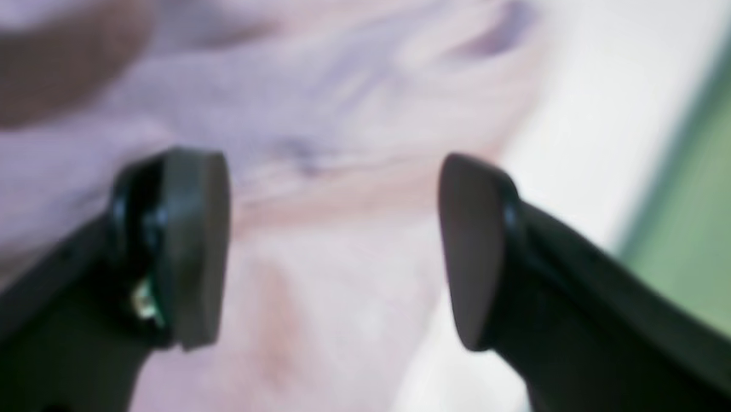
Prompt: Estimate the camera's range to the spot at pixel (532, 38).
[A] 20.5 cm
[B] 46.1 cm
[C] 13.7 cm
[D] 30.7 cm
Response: [A]

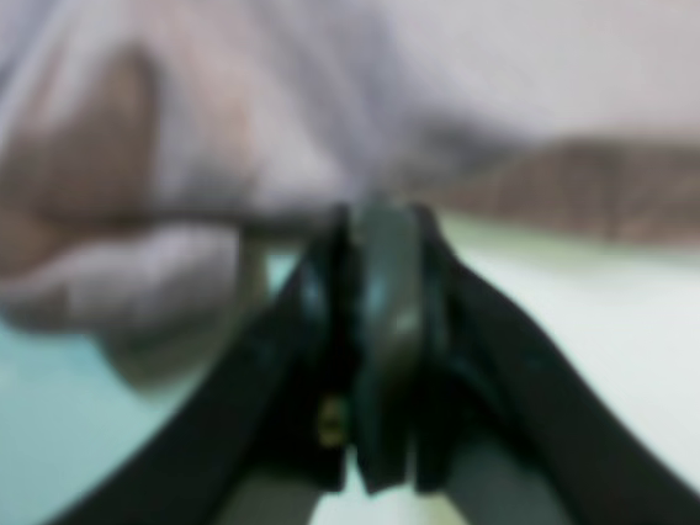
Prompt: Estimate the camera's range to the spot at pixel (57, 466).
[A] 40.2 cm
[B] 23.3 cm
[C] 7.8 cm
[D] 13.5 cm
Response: [D]

